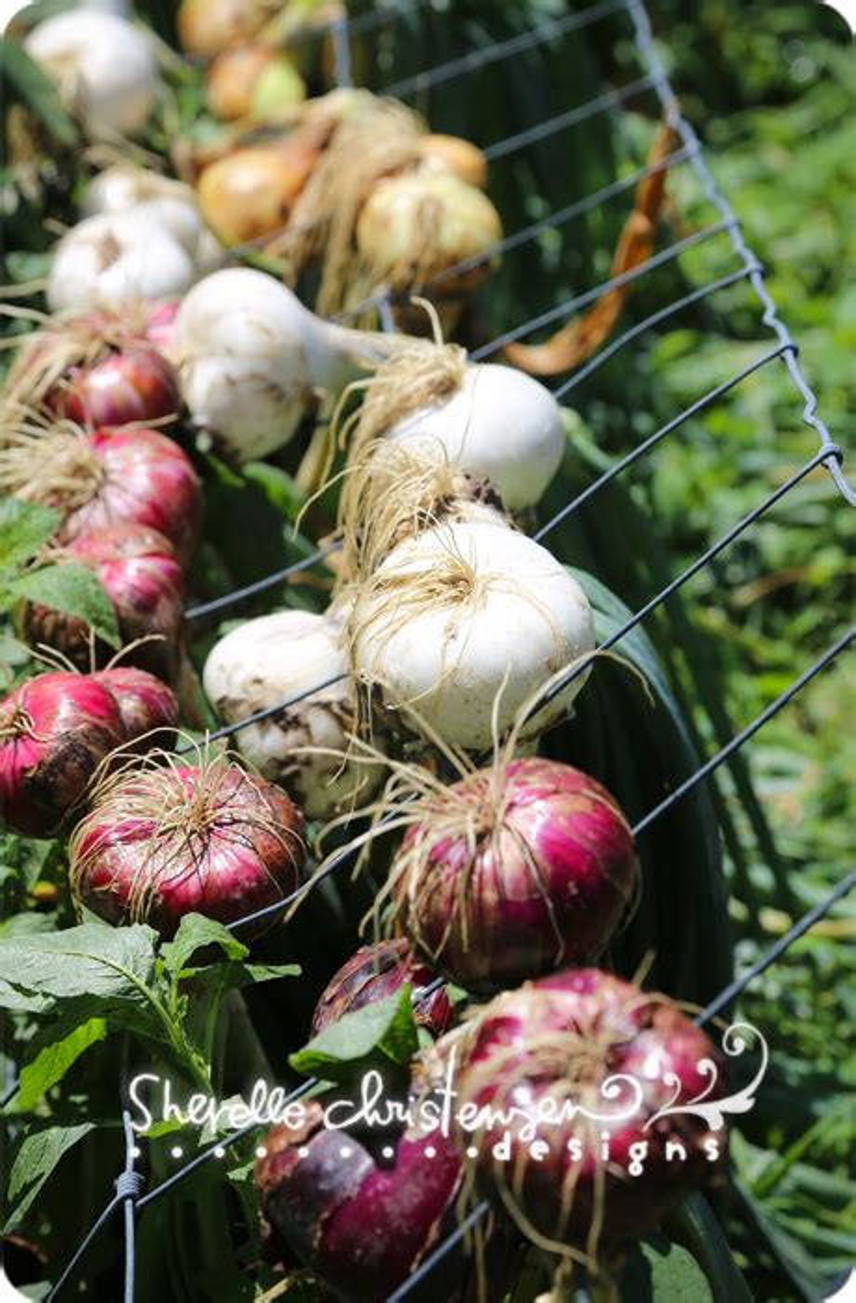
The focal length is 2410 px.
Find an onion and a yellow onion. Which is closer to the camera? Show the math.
Onion: at (579, 1069), depth ≈ 63.5 cm
Yellow onion: at (427, 231), depth ≈ 130.9 cm
Comparison: 63.5 < 130.9
Answer: onion
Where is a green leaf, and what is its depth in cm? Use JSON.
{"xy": [361, 1041], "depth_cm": 67.7}
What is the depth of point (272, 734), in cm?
93.0
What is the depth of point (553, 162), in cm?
170.8
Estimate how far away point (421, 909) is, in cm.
68.9
